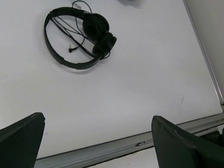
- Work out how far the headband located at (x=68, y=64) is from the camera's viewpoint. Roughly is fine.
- 465 millimeters
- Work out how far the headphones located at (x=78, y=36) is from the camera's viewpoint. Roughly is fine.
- 535 millimeters
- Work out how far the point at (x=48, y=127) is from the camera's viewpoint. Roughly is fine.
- 410 millimeters
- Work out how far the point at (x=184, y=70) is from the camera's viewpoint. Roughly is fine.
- 740 millimeters
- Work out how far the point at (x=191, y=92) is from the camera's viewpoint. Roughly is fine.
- 719 millimeters
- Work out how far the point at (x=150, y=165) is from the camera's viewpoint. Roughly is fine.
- 504 millimeters
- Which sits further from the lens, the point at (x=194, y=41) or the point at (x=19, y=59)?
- the point at (x=194, y=41)
